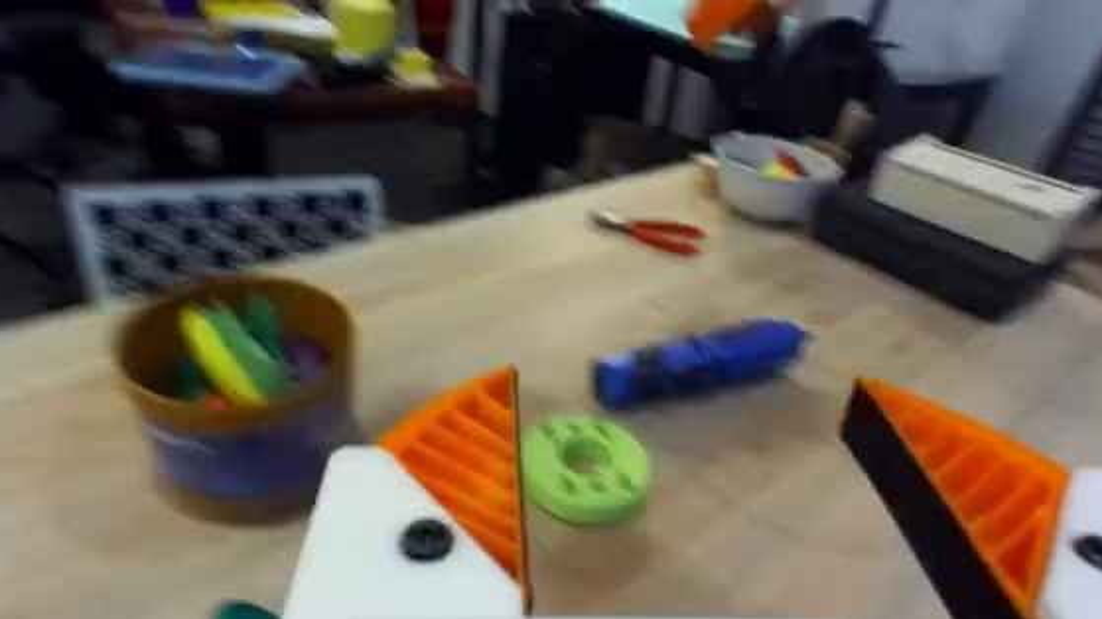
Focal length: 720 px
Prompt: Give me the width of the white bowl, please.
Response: 12.5 centimeters

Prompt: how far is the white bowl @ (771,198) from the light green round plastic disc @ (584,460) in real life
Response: 51.2 centimeters

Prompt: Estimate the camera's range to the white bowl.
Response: 86.3 centimeters

